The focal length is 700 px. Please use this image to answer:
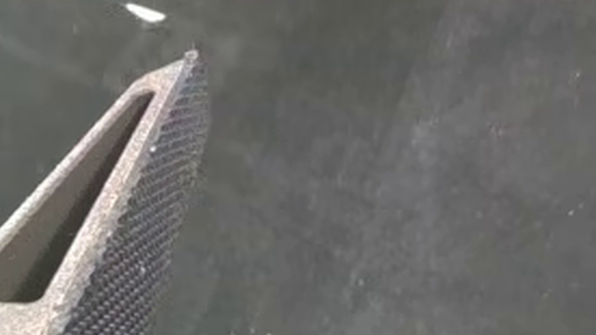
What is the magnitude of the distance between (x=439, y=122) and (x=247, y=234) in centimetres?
9.7

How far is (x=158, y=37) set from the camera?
0.344 meters

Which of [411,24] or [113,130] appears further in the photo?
[411,24]

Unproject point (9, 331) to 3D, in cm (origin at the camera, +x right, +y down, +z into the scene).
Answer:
(-3.2, 1.8, 8.6)

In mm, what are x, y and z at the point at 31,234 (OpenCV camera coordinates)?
(-34, 9, 99)

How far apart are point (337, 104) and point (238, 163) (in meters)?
0.051

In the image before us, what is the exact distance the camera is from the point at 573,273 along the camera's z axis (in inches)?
10.85

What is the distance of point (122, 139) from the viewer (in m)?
0.115

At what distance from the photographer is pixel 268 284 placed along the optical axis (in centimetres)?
31.0

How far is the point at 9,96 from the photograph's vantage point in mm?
358

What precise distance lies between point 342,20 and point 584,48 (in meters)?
0.110

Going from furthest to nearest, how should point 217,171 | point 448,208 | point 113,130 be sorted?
point 217,171, point 448,208, point 113,130

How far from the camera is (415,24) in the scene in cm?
31.1

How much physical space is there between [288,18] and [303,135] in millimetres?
57

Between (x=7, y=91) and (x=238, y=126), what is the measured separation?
4.63 inches

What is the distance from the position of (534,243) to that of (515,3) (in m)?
0.107

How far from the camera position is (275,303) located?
30.8 centimetres

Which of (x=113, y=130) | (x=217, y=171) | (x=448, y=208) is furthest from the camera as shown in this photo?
(x=217, y=171)

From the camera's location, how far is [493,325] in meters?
0.281

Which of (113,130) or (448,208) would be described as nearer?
(113,130)

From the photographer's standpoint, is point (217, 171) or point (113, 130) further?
point (217, 171)

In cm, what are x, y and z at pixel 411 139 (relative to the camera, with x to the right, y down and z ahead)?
(5.0, -1.2, 30.3)

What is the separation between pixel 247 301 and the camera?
31.1 cm
